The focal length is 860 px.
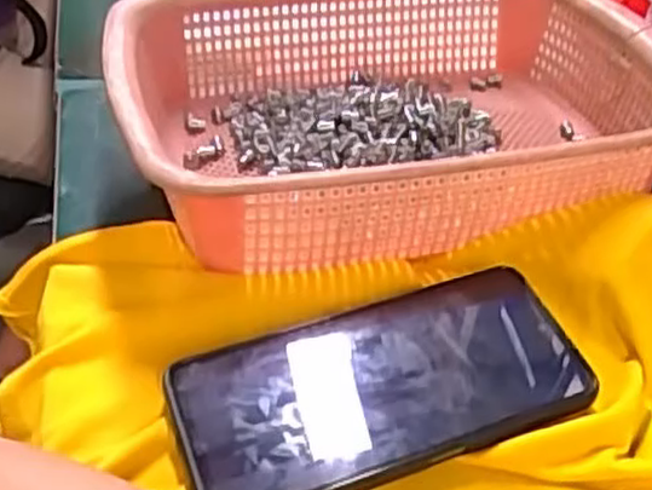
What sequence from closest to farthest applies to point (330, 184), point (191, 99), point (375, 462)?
point (375, 462)
point (330, 184)
point (191, 99)

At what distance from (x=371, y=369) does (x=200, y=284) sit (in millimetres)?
94

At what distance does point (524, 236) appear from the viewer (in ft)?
1.319

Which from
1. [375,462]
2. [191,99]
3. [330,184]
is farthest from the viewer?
[191,99]

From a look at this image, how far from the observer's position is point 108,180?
0.483 metres

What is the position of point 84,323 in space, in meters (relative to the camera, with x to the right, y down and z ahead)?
(-0.104, 0.034, 0.378)

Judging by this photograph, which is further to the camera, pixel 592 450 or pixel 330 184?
pixel 330 184

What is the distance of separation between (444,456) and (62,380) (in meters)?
0.158

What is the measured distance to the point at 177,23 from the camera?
1.659 ft

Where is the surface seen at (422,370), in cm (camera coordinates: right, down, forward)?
(3.9, 5.1, 34.7)

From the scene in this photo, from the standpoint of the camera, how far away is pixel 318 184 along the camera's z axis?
356 millimetres

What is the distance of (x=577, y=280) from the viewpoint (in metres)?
0.388

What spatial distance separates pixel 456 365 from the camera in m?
0.349

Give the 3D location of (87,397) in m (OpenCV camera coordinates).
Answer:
(-0.095, 0.061, 0.355)

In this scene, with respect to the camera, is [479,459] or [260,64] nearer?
[479,459]

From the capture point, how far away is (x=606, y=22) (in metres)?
0.491

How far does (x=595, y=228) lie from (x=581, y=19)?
179 millimetres

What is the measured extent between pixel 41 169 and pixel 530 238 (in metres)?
0.787

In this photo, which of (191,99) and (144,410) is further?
(191,99)

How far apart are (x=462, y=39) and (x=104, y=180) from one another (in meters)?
0.248

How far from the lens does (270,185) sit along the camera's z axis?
0.351 m

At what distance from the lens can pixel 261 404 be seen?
1.108 feet

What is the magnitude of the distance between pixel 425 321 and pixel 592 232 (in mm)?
91
